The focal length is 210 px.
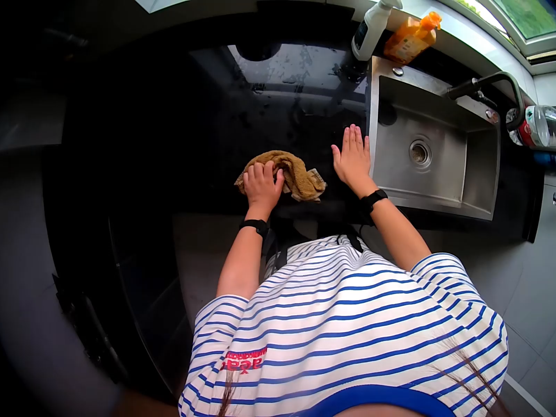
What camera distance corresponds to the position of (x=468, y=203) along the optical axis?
2.063 feet

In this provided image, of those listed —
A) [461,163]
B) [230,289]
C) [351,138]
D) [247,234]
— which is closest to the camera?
[230,289]

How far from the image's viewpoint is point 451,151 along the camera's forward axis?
2.414 ft

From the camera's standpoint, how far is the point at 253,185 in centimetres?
51.5

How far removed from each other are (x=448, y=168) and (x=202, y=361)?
3.586ft

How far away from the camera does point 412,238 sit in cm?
34.6

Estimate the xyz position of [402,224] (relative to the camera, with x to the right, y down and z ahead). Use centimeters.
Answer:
(24.6, 2.8, 37.2)

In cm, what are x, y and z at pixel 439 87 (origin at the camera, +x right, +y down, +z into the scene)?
(49.3, -40.6, 45.5)

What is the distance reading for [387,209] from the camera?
398 millimetres

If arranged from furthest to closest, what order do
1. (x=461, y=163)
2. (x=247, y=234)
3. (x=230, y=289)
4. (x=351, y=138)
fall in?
1. (x=461, y=163)
2. (x=351, y=138)
3. (x=247, y=234)
4. (x=230, y=289)

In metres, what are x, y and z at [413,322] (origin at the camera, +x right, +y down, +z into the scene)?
(0.134, 0.114, 0.160)

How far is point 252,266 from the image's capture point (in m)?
0.397

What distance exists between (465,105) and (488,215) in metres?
0.415

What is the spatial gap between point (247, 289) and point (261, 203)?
219 millimetres

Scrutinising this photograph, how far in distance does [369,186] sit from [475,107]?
577 millimetres

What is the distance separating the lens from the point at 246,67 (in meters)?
0.517

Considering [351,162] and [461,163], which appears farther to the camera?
[461,163]

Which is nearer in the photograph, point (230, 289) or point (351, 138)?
point (230, 289)

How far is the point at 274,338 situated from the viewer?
7.36 inches

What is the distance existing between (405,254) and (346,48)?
618 mm

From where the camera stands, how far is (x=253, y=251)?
420 mm

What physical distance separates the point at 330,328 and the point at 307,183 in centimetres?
36.9
